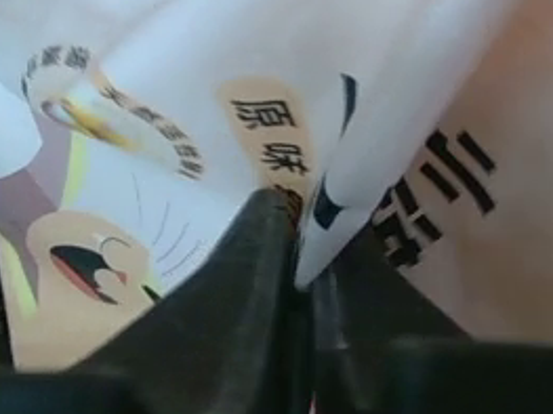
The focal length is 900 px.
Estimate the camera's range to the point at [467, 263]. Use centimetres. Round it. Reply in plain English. The point at [467, 263] has a depth from the camera of 13 cm.
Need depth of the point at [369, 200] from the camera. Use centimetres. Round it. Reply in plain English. The range from the camera to the point at [369, 200] is 11 cm.
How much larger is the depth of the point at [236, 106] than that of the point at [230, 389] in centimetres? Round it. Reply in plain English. The additional distance from the camera to the point at [236, 106], beyond the point at [230, 389], is 6 cm.
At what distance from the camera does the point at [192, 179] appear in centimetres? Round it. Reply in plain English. The point at [192, 179] sits 14 cm from the camera.
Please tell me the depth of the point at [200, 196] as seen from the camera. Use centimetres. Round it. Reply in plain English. The point at [200, 196] lies at roughly 14 cm from the camera.
